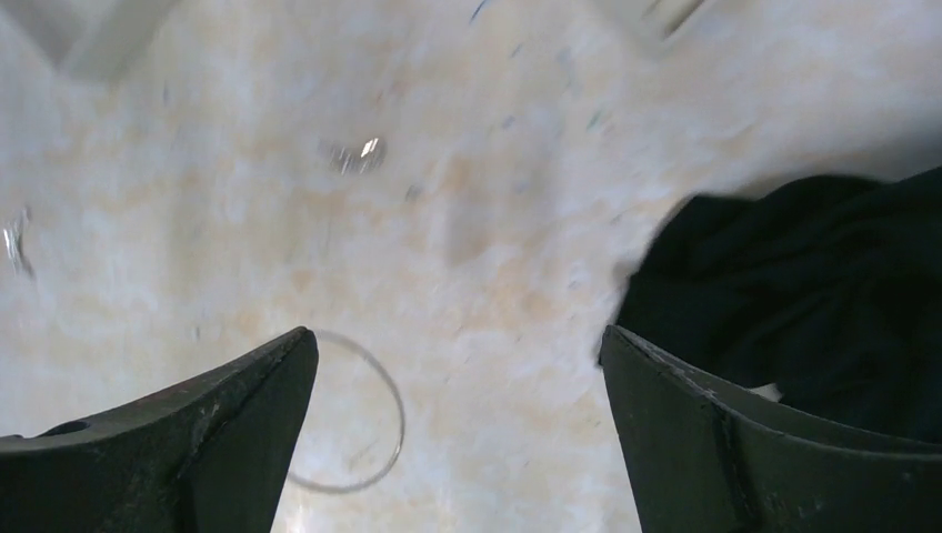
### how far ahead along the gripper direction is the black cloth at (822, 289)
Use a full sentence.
The forward offset of the black cloth at (822, 289) from the gripper's fingertips along the approach axis is 4.1 centimetres.

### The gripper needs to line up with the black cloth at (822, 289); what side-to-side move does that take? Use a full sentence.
I need to move sideways to line up with the black cloth at (822, 289), and the move is 15.2 centimetres right.

